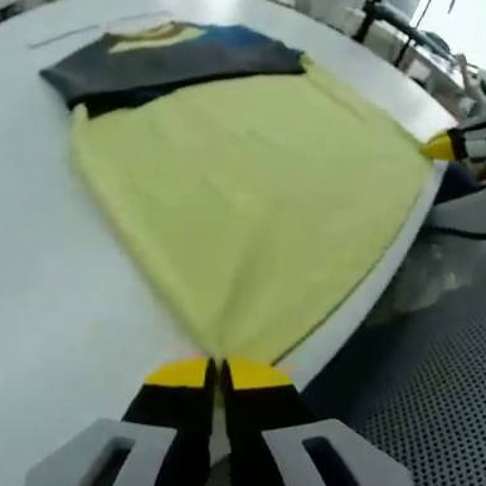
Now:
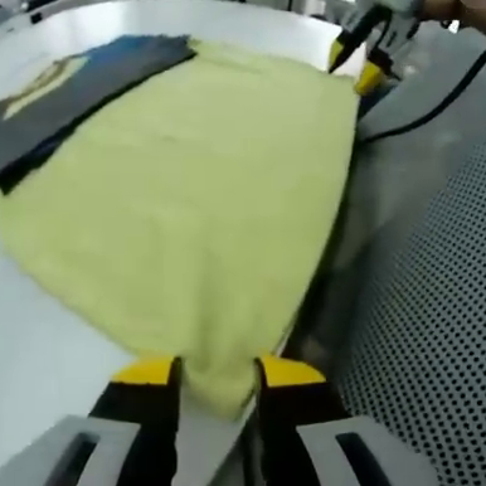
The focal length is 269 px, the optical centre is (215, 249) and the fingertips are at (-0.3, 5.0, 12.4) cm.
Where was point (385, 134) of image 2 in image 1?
[454, 231]
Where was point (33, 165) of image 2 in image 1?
[127, 104]
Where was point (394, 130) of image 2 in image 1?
[462, 232]
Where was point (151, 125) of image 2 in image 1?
[247, 116]
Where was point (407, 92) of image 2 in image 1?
[485, 202]
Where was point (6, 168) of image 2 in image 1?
[100, 94]
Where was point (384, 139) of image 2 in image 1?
[451, 235]
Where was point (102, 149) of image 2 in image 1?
[196, 117]
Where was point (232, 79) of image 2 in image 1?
[333, 113]
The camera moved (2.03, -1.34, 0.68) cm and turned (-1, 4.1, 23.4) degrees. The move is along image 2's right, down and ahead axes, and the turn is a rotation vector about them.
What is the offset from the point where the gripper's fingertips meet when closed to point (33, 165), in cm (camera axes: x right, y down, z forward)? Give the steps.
Match in image 1: (127, 104)
Lens distortion: too large to triangulate
Depth by eye ≈ 18.7 cm
Right of the camera ≈ -15.9 cm
Down from the camera ≈ -7.3 cm
From the fingertips = (right, down, depth) - fingertips = (-15.9, -7.3, 18.7) - (-0.3, 5.0, 12.4) = (-15.6, -12.3, 6.3) cm
Would the fingertips close on that exact spot? no
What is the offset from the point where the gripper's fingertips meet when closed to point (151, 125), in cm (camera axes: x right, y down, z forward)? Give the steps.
Match in image 1: (247, 116)
Lens distortion: too large to triangulate
Depth by eye ≈ 20.8 cm
Right of the camera ≈ -5.5 cm
Down from the camera ≈ -10.6 cm
From the fingertips = (right, down, depth) - fingertips = (-5.5, -10.6, 20.8) - (-0.3, 5.0, 12.4) = (-5.2, -15.6, 8.4) cm
Would the fingertips close on that exact spot? no
